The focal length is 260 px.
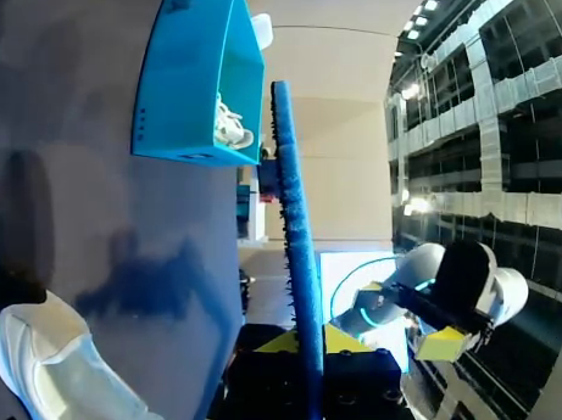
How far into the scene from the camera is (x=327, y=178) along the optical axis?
8.012 ft

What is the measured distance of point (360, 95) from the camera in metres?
2.50

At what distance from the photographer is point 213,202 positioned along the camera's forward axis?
2.459 feet

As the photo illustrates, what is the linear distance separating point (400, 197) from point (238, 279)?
22.086 feet

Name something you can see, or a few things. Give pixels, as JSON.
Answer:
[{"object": "sneaker", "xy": [78, 396]}, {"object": "insole", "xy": [298, 245]}]

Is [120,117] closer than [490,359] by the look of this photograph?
Yes

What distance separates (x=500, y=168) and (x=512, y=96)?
145.5 centimetres

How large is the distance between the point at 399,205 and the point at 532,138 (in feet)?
14.14

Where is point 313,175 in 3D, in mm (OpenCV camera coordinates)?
(312, -330, 2455)

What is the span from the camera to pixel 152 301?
1.296 ft

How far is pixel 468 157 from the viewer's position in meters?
4.49

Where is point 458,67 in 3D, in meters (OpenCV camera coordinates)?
(3.952, -3.468, 4.259)

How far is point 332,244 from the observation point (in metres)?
2.35

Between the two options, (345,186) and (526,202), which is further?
(526,202)

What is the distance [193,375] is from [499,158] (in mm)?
5411

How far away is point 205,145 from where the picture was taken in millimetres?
330

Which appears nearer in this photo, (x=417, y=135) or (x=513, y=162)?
(x=513, y=162)

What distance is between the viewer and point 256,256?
7.736ft
